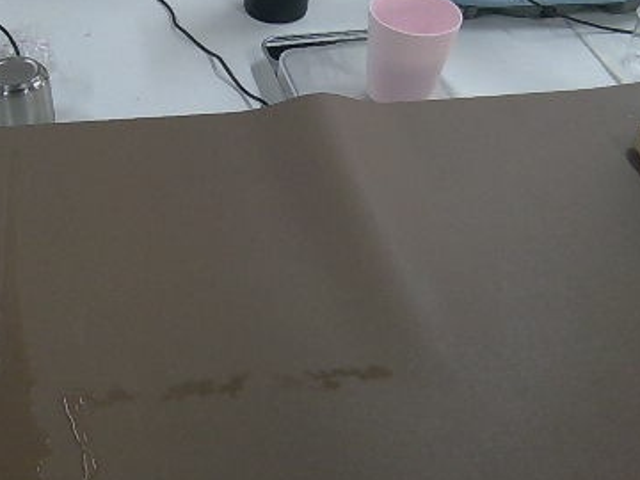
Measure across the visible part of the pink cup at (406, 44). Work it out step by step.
True size ~ 6.5 cm
Edge pixels: (369, 43), (451, 47)
Size in pixels = sqrt((451 - 369)**2 + (47 - 43)**2) = 82 px
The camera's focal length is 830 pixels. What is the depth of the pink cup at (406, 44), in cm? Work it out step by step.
Depth = focal length * true size / size in pixels = 830 * 6.5 / 82 = 65.8 cm
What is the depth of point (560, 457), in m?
0.400
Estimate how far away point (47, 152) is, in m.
0.555
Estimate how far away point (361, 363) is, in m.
0.437
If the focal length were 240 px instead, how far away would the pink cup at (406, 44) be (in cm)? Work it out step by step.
Depth = focal length * true size / size in pixels = 240 * 6.5 / 82 = 19.0 cm
